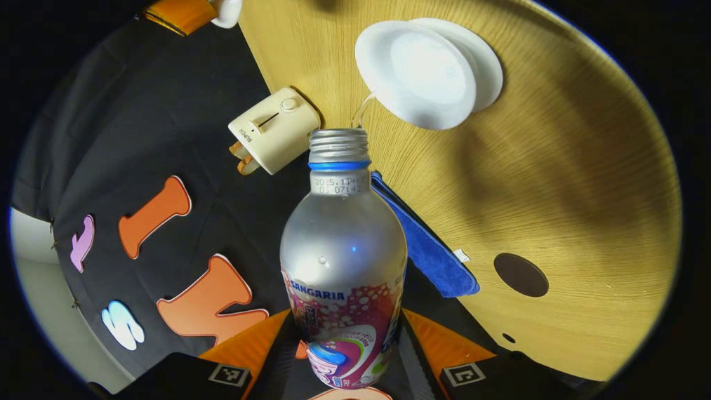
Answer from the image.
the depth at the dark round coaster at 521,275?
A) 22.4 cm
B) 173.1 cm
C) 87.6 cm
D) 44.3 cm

A

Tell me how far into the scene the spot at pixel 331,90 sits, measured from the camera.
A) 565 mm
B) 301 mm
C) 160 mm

B

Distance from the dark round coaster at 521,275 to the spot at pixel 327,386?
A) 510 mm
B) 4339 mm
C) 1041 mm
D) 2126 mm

A

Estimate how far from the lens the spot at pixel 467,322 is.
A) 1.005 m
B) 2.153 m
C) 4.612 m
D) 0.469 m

D

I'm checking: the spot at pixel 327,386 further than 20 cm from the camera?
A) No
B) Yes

B

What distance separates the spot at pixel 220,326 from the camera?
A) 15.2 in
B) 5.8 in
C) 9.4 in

A

